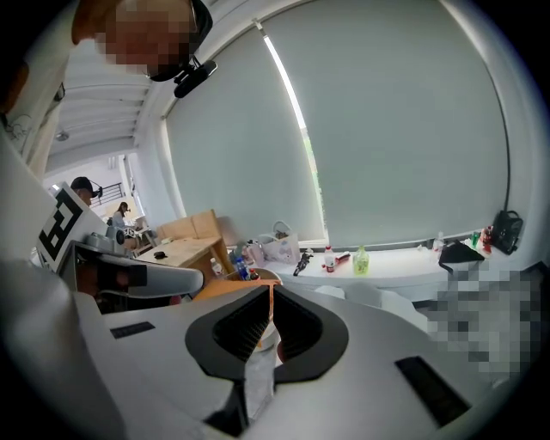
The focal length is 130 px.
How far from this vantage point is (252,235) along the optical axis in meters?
1.251

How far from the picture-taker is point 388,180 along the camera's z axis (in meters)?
0.608

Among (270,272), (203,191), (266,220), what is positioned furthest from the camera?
(203,191)

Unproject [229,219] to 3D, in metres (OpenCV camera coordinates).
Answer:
(-0.452, -0.012, 1.287)

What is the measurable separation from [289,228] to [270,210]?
22.0cm

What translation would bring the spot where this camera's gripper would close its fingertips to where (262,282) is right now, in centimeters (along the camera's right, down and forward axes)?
(-5.9, 29.3, 58.4)

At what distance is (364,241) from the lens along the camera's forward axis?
0.793 meters

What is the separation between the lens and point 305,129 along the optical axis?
2.372ft

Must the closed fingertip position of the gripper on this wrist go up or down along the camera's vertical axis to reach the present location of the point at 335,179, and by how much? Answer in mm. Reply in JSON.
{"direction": "up", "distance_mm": 312}

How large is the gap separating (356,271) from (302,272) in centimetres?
37.5

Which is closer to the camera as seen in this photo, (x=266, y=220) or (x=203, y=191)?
(x=266, y=220)

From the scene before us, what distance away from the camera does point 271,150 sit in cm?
90.4

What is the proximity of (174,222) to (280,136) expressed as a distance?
1676mm

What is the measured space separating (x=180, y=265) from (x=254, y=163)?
96.0 cm

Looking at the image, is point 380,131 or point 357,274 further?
point 357,274

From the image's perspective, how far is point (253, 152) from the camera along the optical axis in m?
0.958

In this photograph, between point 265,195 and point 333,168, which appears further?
point 265,195

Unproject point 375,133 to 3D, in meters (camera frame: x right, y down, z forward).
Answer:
(0.573, -0.492, 0.543)

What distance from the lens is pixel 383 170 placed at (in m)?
0.600

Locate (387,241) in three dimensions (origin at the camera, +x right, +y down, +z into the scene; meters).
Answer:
(0.768, 0.138, 0.721)

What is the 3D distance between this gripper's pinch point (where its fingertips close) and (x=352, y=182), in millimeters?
823

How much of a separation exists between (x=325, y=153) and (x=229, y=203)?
0.928 meters

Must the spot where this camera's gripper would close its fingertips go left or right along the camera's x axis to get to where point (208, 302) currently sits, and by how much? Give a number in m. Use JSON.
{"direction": "left", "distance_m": 0.037}

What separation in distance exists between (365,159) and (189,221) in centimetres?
168.5

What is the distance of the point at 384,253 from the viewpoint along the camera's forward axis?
0.806 meters

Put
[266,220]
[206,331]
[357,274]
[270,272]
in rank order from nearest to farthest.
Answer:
[206,331] < [357,274] < [270,272] < [266,220]

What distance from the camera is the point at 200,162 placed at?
119.7 cm
